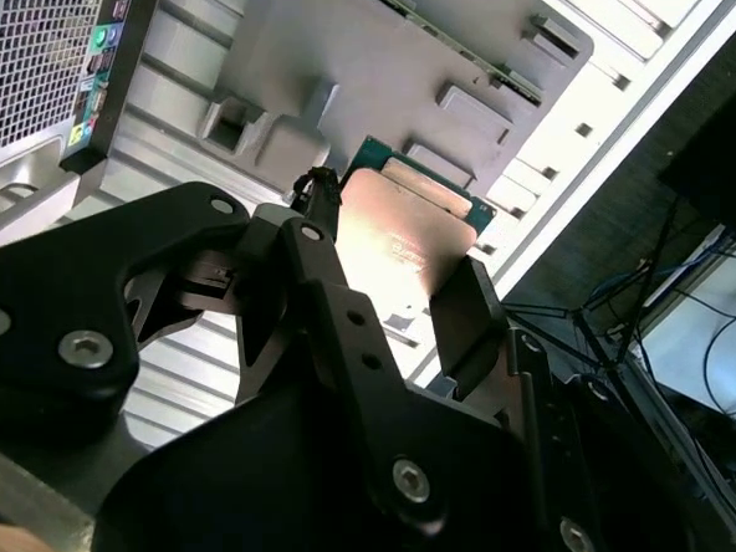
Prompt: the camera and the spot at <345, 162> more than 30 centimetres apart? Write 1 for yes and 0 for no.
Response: 1

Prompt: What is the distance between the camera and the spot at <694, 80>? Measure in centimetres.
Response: Somewhere near 111.6 centimetres.

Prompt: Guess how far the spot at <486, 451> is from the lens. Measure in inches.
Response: Close to 3.4 inches.

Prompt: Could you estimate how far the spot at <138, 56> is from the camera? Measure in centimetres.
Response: Roughly 32.8 centimetres from the viewpoint.

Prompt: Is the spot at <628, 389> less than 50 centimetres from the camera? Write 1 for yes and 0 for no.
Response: 0

